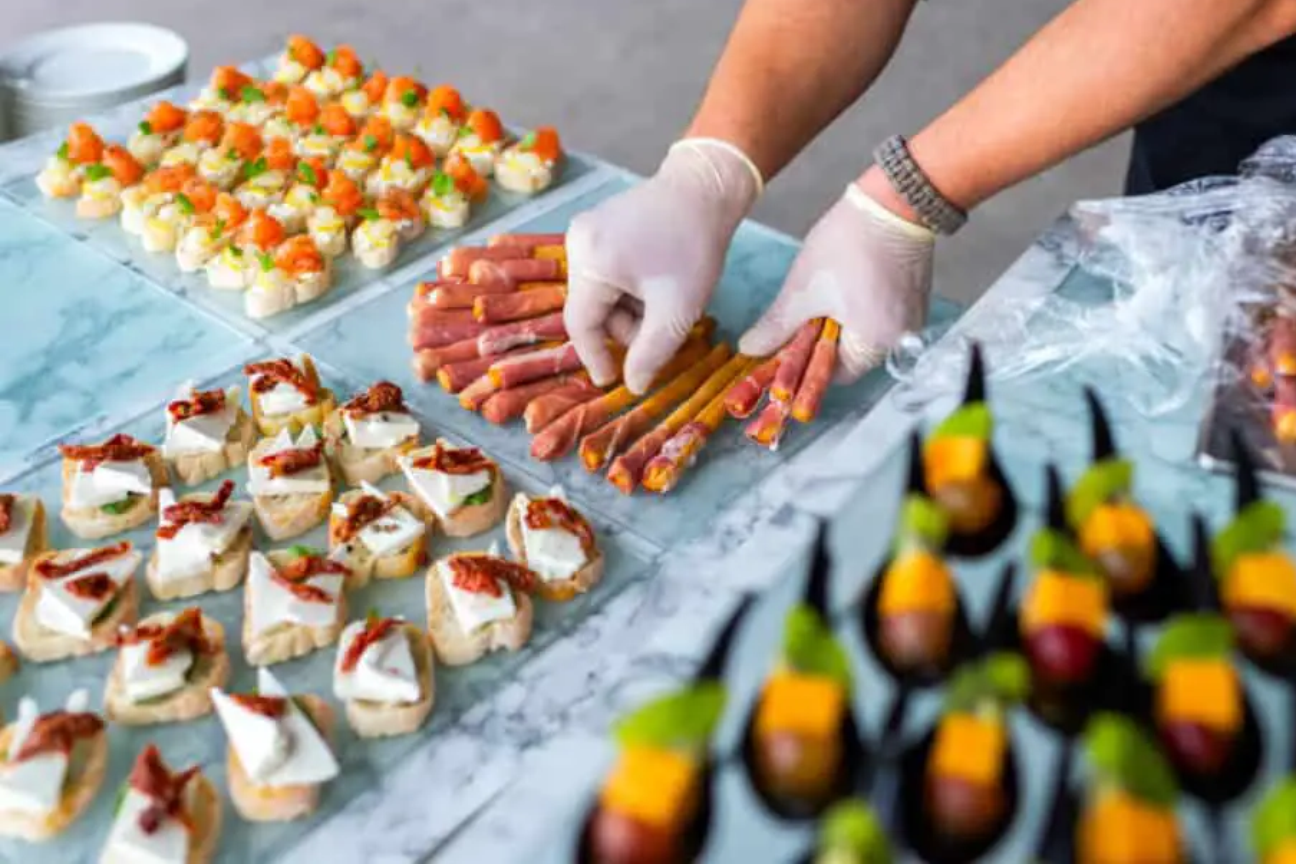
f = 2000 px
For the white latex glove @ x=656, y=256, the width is 0.084 metres.
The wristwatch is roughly 0.018 metres across.
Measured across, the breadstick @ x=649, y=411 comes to 0.014 metres.
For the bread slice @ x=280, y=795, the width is 0.048 metres.
